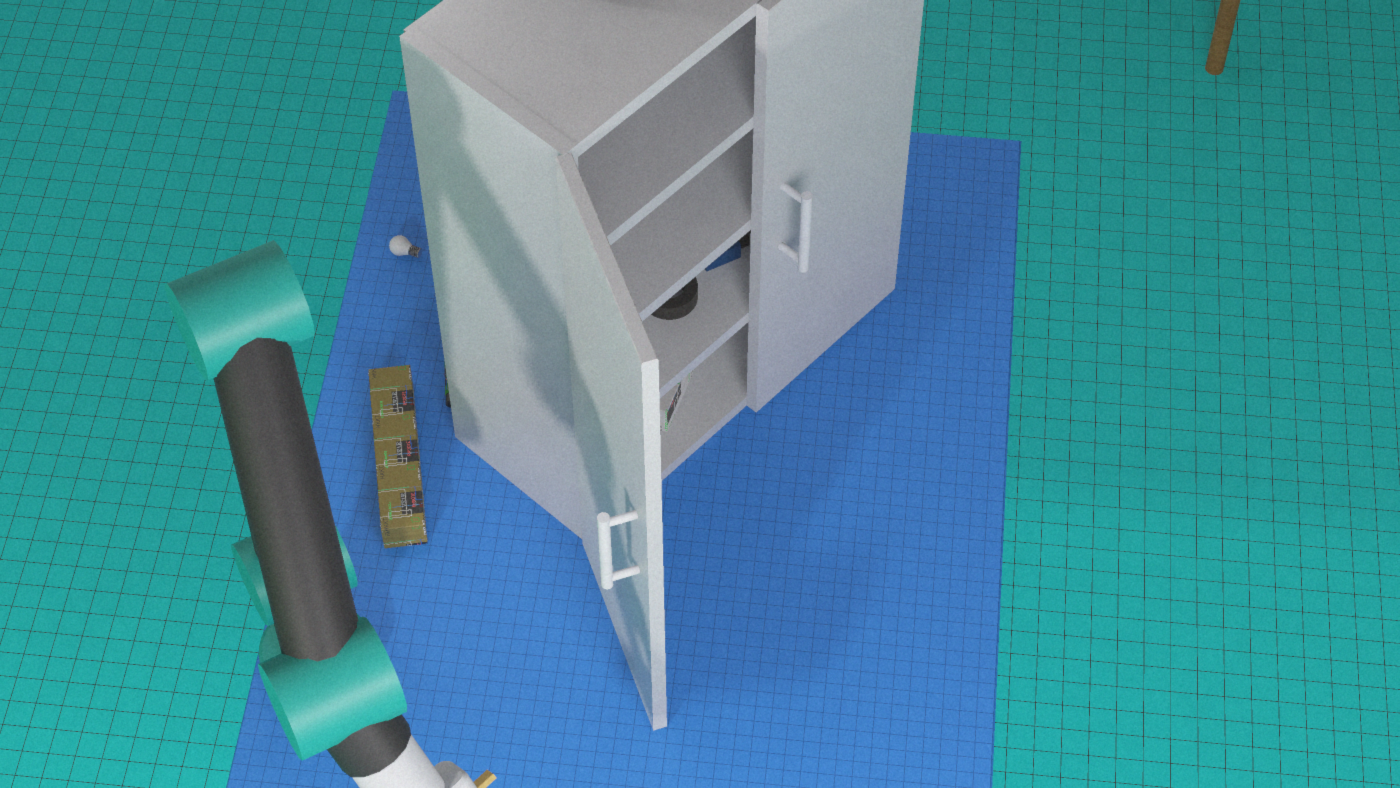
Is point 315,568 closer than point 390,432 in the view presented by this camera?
Yes

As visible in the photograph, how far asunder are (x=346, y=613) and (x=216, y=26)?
2147mm

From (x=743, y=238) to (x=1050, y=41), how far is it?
146.3cm

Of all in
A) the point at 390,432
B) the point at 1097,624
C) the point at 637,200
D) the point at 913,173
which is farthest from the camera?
the point at 1097,624

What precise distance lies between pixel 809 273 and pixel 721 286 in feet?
0.298

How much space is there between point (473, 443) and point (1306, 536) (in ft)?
4.266

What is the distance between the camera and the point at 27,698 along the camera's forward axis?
3.265 meters

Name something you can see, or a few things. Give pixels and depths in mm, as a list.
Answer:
- bulb [404,247]: 2804 mm

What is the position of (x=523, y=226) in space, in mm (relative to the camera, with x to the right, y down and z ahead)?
(-156, -148, 2244)

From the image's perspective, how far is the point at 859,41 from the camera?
2.370m

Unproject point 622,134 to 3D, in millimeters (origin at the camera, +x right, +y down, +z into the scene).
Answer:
(-71, -236, 2315)

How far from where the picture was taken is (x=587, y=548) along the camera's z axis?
2.572 m

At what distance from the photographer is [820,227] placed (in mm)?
2545

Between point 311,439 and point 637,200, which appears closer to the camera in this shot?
point 311,439

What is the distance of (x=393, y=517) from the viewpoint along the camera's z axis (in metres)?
2.576

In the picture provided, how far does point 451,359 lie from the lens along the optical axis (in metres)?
2.553

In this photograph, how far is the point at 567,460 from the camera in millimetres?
2503

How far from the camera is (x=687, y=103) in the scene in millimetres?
2337
